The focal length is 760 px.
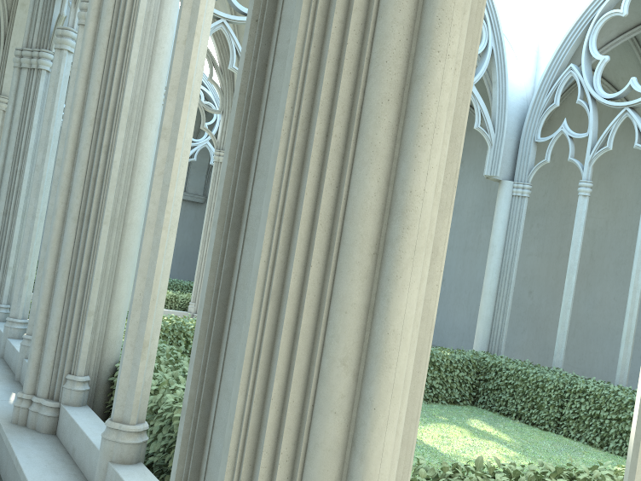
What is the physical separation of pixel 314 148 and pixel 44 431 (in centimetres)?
410

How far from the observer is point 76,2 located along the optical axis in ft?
28.0

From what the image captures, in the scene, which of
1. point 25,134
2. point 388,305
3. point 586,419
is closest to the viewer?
point 388,305

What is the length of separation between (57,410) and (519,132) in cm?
1078

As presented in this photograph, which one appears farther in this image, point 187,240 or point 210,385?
point 187,240

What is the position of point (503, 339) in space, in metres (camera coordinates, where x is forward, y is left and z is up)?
(13.67, -3.32, -1.79)

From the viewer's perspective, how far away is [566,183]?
18.5 meters

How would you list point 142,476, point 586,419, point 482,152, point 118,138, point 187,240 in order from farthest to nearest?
point 187,240 > point 482,152 > point 586,419 > point 118,138 > point 142,476

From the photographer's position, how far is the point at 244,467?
228cm

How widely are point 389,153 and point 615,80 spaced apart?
15.9m

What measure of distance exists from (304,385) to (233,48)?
954 cm

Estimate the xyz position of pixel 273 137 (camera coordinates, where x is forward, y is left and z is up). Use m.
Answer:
(2.58, 0.16, 0.35)

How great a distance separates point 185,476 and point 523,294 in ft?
57.2

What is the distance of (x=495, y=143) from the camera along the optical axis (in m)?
13.6

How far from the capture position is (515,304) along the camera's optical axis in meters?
19.3

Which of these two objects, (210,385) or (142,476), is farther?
(142,476)

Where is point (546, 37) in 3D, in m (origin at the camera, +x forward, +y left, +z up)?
(16.12, -4.80, 4.29)

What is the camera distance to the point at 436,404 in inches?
470

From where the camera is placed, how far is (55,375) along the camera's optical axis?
18.4 feet

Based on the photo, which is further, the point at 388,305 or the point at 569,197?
the point at 569,197

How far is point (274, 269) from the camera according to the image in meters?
2.31

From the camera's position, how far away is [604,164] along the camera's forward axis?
17603 mm

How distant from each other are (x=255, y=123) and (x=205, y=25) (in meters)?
2.00
